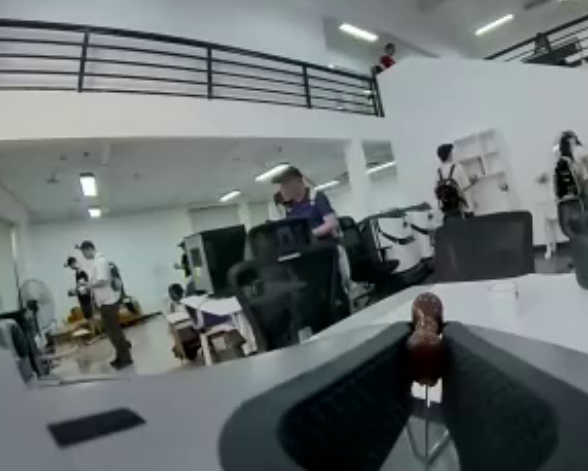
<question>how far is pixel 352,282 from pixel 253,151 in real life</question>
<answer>Roughly 7.7 ft in a straight line.</answer>
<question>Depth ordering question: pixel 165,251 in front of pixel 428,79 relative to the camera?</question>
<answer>No.</answer>
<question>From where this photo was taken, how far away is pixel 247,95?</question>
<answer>Maybe 13.8 ft.</answer>
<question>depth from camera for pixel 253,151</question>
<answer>Approximately 15.4 ft.</answer>
